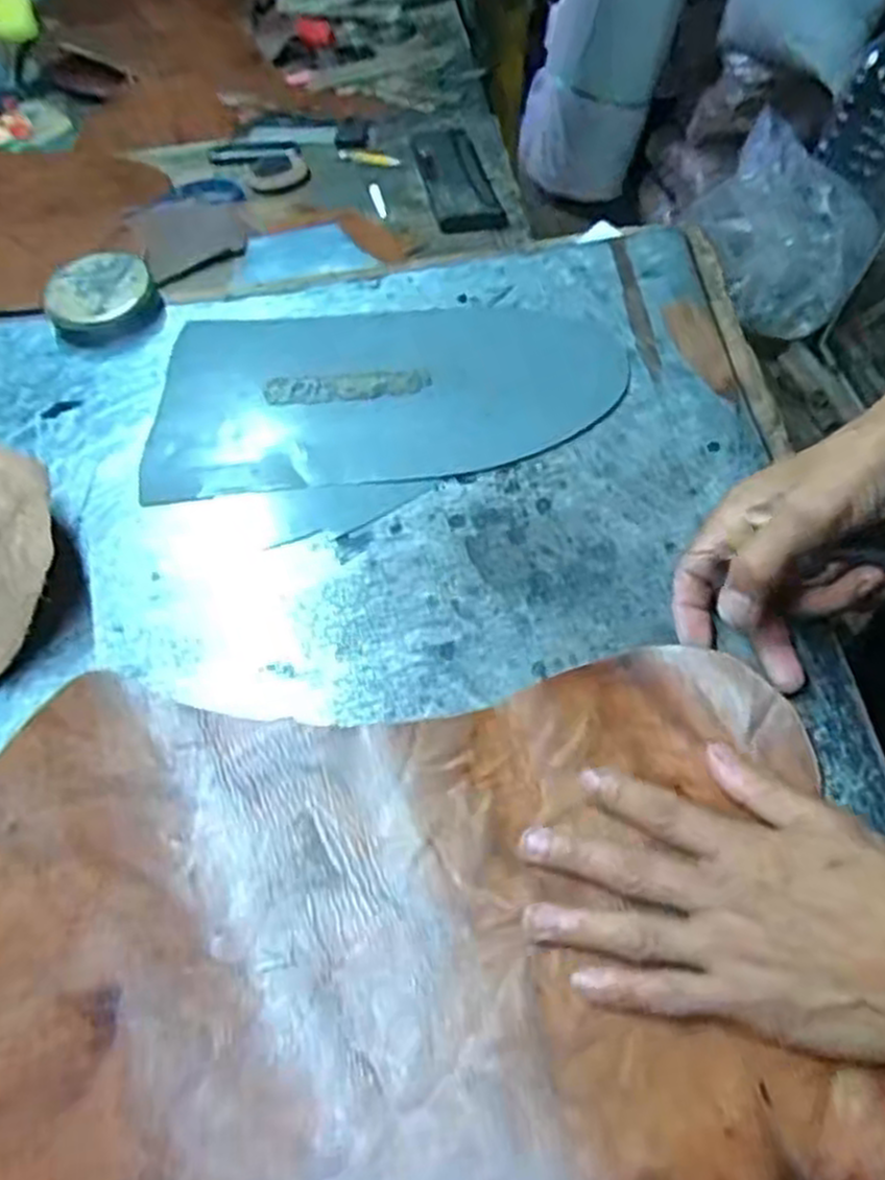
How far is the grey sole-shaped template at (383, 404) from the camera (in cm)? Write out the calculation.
Edges: (154, 416), (629, 370)
True span ≈ 31.7 cm
Span in the image = sqrt((629 - 154)^2 + (416 - 370)^2) = 477 px
Focal length ≈ 840 px
Distance = focal length * true span / span in the image = 840 * 31.7 / 477 = 55.8 cm
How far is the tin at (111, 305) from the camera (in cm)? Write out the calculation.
Edges: (43, 301), (164, 301)
True span ≈ 8.7 cm
Span in the image = 164 - 43 = 121 px
Distance = focal length * true span / span in the image = 840 * 8.7 / 121 = 60.4 cm
